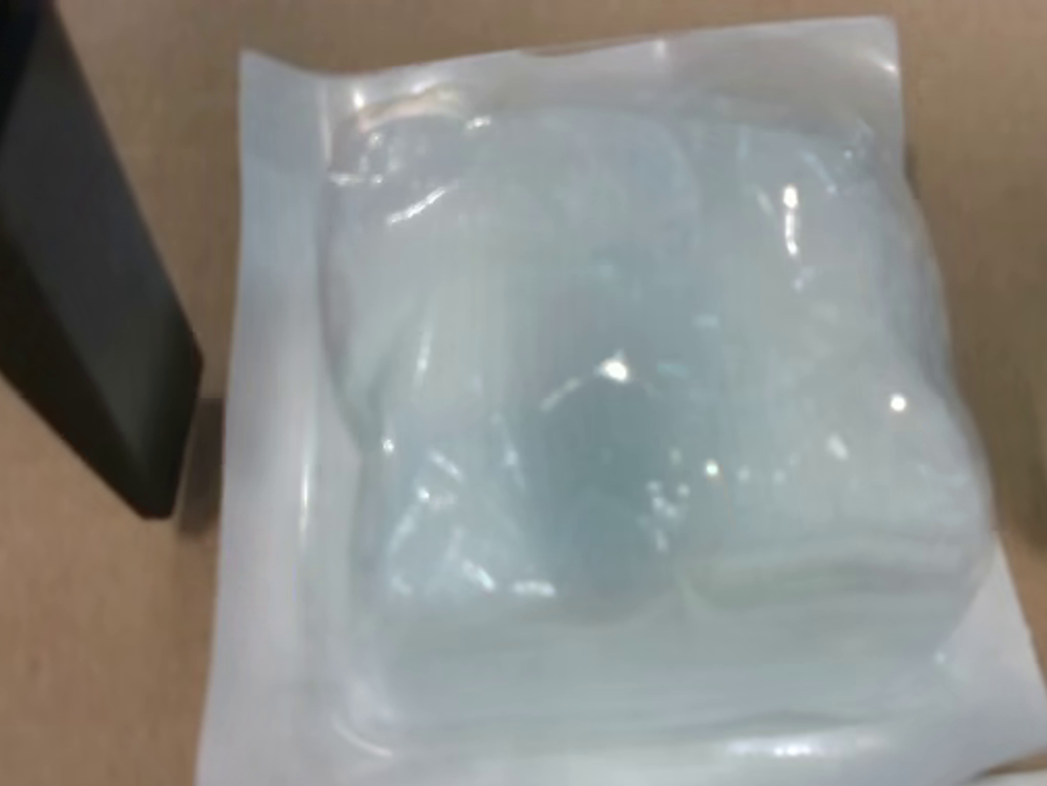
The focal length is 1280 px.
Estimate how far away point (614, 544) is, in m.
0.088
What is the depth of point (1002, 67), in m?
0.149
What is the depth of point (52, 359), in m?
0.093
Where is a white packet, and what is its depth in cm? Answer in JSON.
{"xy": [612, 585], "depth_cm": 8.8}
